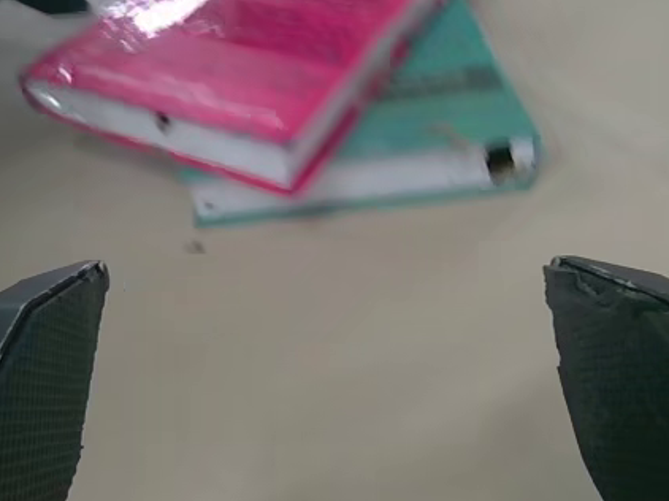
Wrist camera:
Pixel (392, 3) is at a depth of 33 cm.
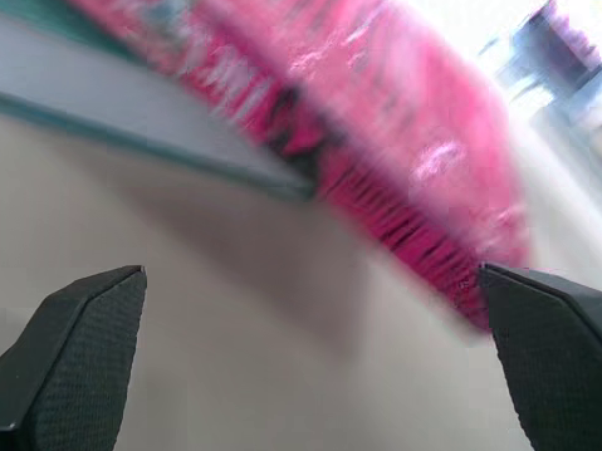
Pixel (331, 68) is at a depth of 15 cm.
